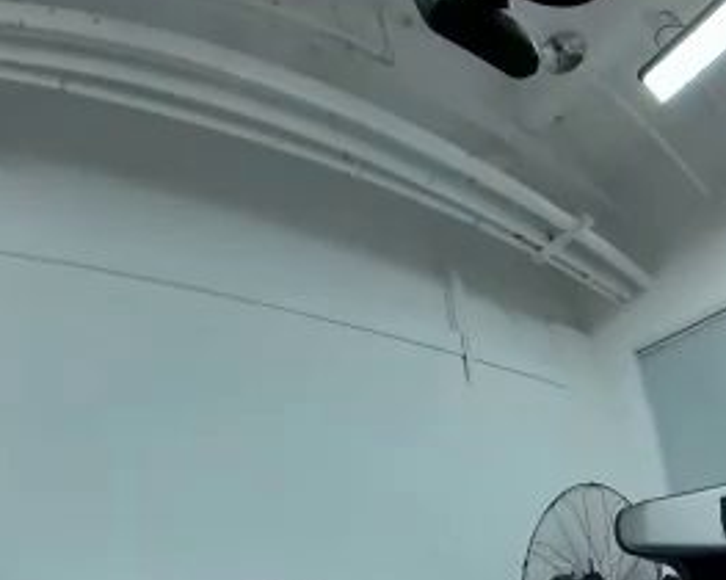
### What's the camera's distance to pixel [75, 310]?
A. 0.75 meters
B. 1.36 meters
B

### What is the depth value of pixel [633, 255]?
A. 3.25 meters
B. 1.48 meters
A

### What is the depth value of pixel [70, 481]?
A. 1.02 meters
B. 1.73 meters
A

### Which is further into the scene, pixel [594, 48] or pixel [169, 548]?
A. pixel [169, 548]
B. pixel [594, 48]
B

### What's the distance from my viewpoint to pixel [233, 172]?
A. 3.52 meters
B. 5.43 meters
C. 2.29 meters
C

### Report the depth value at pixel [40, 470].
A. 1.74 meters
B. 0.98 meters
B

